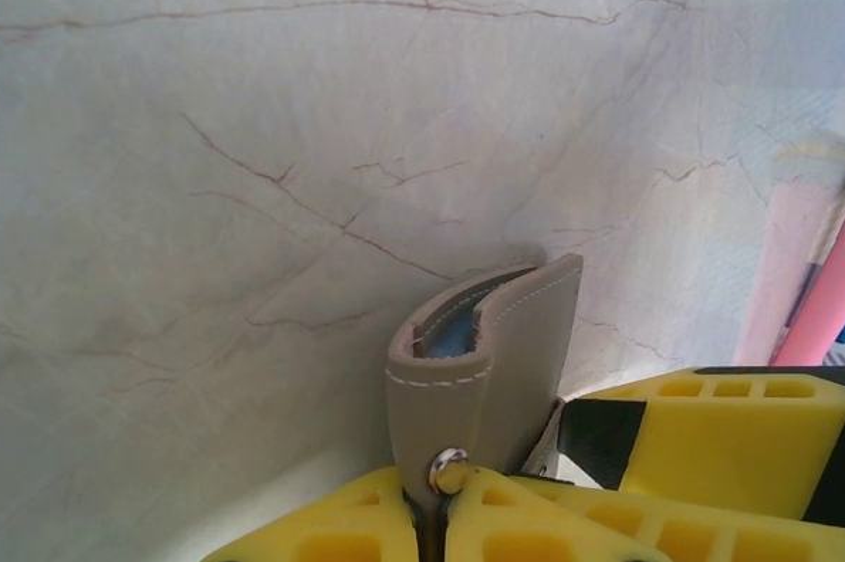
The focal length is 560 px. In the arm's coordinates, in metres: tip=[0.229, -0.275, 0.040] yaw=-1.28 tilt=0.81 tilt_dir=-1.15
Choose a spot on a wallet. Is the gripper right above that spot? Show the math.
Wallet: at (482, 368)
Going straight down, the gripper lands at: (343, 443)
Error right in the image ≈ -0.001 m
Error up in the image ≈ 0.029 m
Image right, in the arm's axes = (cos(yaw), sin(yaw)) = (cos(-1.28), sin(-1.28)) = (0.287, -0.958)
Image up, in the arm's axes = (-sin(yaw), cos(yaw)) = (0.958, 0.287)
Move = error right × image right + error up × image up = -0.001 × (0.287, -0.958) + 0.029 × (0.958, 0.287) = (0.027, 0.009) m
Target = tip + move = (0.229, -0.275) + (0.027, 0.009) = (0.256, -0.266) m
Length of the move = √(0.027² + 0.009²) = 0.028 m
Lined up (within 0.02 m)? 0.028 ≥ 0.02, so no
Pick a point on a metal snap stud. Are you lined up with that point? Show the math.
Metal snap stud: at (448, 469)
Going straight down, the gripper lands at: (343, 443)
Error right in the image ≈ -0.006 m, ignoring height (the point only appears right of the landing spot because of the viewpoint)
Error up in the image ≈ 0.015 m, ignoring height (the point only appears below the landing spot because of the viewpoint)
Image right, in the arm's axes = (cos(yaw), sin(yaw)) = (cos(-1.28), sin(-1.28)) = (0.287, -0.958)
Image up, in the arm's axes = (-sin(yaw), cos(yaw)) = (0.958, 0.287)
Move = error right × image right + error up × image up = -0.006 × (0.287, -0.958) + 0.015 × (0.958, 0.287) = (0.013, 0.010) m
Target = tip + move = (0.229, -0.275) + (0.013, 0.010) = (0.242, -0.265) m
Length of the move = √(0.013² + 0.010²) = 0.016 m
Lined up (within 0.02 m)? 0.016 < 0.02, so yes
